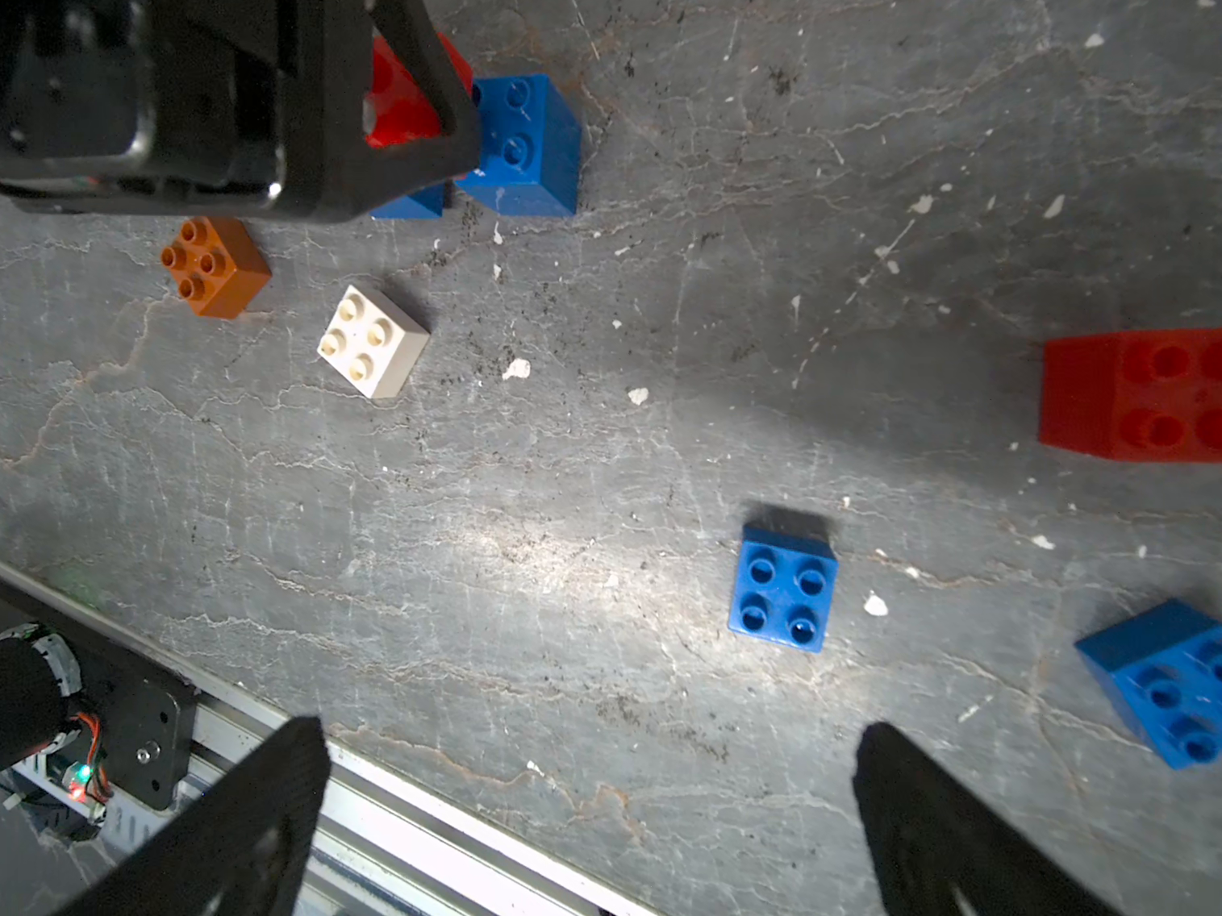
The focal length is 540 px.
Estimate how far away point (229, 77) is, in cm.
8.5
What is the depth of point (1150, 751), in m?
0.178
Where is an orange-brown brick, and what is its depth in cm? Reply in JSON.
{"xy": [214, 262], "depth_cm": 23.3}
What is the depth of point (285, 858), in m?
0.083
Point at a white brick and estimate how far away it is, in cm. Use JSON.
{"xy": [370, 346], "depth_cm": 21.7}
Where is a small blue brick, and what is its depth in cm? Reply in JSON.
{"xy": [1193, 699], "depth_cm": 15.8}
